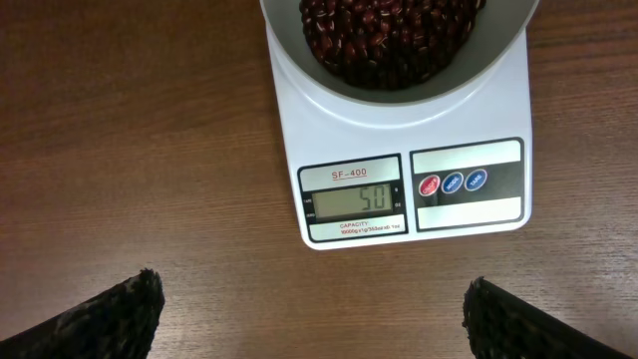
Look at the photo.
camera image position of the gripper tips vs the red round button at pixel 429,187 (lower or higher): lower
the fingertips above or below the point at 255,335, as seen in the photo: above
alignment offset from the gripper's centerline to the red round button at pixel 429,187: 7.2 cm right / 2.5 cm down
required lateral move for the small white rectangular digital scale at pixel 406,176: right
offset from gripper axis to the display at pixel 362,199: 2.9 cm right / 3.6 cm down
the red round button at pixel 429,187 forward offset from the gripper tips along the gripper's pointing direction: 11.6 cm
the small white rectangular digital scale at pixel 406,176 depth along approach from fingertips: 11.9 cm
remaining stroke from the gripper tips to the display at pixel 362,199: 11.9 cm
